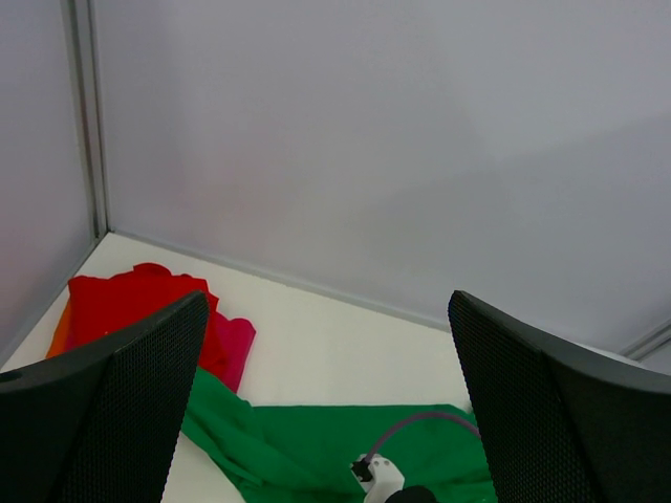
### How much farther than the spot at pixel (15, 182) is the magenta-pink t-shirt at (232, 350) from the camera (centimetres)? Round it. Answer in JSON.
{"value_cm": 13}

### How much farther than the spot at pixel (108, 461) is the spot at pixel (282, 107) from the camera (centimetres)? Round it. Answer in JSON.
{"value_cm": 54}

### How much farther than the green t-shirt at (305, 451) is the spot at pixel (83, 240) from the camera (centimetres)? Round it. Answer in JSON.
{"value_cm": 15}

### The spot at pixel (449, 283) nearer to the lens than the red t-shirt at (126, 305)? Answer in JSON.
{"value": false}

